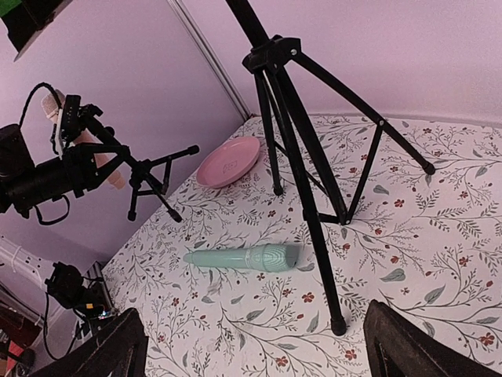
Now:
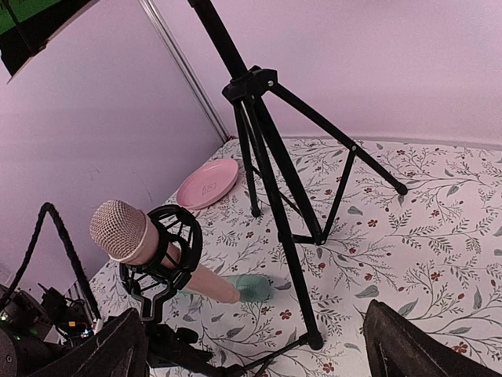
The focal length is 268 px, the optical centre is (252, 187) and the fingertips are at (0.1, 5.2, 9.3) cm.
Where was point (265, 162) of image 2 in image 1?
[289, 134]
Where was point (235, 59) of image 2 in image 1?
[256, 27]
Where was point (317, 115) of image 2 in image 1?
[343, 86]
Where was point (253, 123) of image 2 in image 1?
[276, 94]
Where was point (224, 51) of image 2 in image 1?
[244, 19]
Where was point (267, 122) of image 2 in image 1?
[291, 93]
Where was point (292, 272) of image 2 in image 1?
[317, 252]
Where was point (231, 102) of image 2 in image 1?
[252, 72]
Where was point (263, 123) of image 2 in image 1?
[287, 94]
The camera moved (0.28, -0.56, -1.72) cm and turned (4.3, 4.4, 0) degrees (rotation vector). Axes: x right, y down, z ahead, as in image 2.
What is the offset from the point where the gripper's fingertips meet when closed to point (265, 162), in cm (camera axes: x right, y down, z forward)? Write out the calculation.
In image 1: (289, 134)
Lens distortion: small
With the camera's turn undone = (289, 134) rotated by (-4.3, -4.4, 0) degrees = (268, 155)
Parallax in y = 155 − 162 = -7 px, too small to triangulate
Estimated depth ≈ 26.7 cm
Right of the camera = (x − centre x) × depth / focal length = (265 − 252) × 26.7 / 268 = 1.3 cm
Down from the camera = (y − centre y) × depth / focal length = (162 − 187) × 26.7 / 268 = -2.5 cm
From the fingertips = (right, down, depth) − fingertips = (1.3, -2.5, 26.7) − (0.1, 5.2, 9.3) = (1.2, -7.7, 17.4) cm
If I closed now, would that point be between the fingertips? no
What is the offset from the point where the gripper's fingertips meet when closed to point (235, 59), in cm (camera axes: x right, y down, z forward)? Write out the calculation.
In image 1: (256, 27)
Lens distortion: too large to triangulate
Estimated depth ≈ 25.3 cm
Right of the camera ≈ -1.7 cm
Down from the camera ≈ -13.1 cm
From the fingertips = (right, down, depth) − fingertips = (-1.7, -13.1, 25.3) − (0.1, 5.2, 9.3) = (-1.8, -18.3, 16.0) cm
If I closed now, would that point be between the fingertips? no
